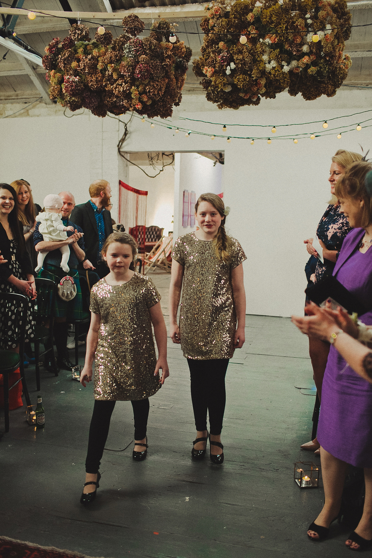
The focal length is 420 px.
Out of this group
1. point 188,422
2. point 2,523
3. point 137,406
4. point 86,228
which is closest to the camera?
point 2,523

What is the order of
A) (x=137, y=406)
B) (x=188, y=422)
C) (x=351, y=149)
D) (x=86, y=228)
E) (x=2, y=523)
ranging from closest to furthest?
(x=2, y=523) → (x=137, y=406) → (x=188, y=422) → (x=86, y=228) → (x=351, y=149)

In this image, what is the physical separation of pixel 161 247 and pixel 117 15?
28.8 feet

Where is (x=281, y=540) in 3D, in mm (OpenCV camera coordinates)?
(403, 1104, 1789)

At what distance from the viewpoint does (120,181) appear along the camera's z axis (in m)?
7.35

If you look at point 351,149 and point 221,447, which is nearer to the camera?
point 221,447

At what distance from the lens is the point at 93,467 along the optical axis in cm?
208

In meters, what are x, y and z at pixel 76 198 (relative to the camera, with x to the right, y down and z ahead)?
(-1.94, -1.42, 7.54)

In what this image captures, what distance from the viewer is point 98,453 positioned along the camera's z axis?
207cm

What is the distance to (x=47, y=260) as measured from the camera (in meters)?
3.85

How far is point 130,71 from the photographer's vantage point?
8.49ft

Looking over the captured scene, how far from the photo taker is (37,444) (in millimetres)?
2568

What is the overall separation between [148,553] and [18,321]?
1.80 m

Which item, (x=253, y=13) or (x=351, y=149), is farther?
(x=351, y=149)

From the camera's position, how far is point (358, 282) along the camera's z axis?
156cm

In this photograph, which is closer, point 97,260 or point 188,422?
point 188,422

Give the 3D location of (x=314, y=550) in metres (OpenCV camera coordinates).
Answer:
(0.53, 1.11, 1.74)

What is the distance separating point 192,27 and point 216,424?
5588 mm

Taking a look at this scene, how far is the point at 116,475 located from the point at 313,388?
1.93 meters

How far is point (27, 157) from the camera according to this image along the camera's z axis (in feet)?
25.1

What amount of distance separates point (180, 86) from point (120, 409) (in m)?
2.31

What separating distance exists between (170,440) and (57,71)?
2.48 meters

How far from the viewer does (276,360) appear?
14.2 ft
